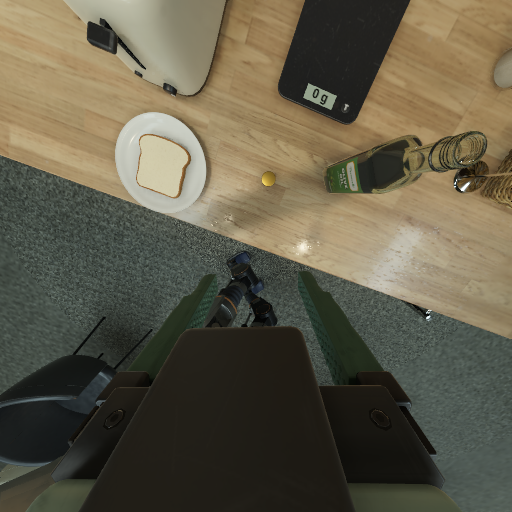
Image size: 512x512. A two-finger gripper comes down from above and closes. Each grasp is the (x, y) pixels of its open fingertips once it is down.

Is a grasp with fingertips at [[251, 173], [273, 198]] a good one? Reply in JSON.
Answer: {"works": false, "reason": "slips"}

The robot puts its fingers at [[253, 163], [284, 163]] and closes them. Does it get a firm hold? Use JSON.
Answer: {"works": false, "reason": "misses"}

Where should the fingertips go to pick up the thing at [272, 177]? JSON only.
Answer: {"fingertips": [[258, 174], [278, 185]]}

